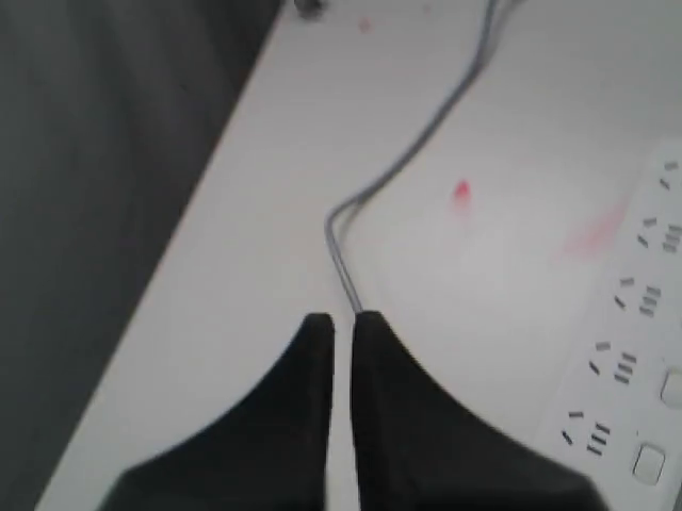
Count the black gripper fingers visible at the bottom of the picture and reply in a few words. Two gripper fingers
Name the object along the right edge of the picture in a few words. A white power strip
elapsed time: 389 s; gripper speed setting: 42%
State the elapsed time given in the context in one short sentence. The elapsed time is 389 s.
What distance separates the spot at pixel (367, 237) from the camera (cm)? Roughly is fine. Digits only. 45
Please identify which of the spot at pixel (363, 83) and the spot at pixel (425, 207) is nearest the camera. spot at pixel (425, 207)
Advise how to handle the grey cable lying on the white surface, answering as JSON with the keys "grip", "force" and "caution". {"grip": "pinch the cable across its width between the two fingers", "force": "gentle", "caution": "lift slowly and avoid yanking or sharply bending it"}
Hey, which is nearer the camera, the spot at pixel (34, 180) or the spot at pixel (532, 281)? spot at pixel (532, 281)
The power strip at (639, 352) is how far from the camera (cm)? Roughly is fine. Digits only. 32
